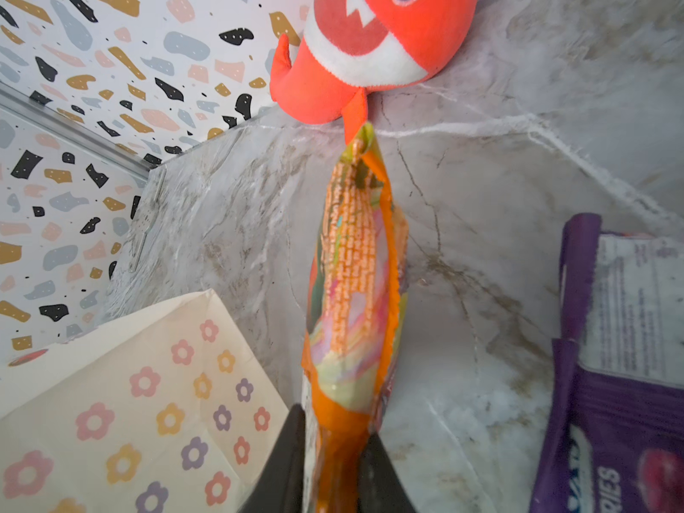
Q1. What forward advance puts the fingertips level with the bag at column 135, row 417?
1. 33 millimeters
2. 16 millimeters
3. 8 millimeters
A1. 1

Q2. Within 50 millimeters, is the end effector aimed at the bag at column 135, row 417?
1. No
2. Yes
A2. 1

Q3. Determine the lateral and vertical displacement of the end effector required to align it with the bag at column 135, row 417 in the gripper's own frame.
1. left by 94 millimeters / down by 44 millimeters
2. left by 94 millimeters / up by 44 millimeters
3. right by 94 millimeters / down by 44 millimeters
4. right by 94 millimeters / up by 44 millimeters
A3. 1

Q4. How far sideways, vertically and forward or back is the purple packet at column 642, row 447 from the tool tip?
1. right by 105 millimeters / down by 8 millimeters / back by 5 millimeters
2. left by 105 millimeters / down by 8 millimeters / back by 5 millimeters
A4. 1

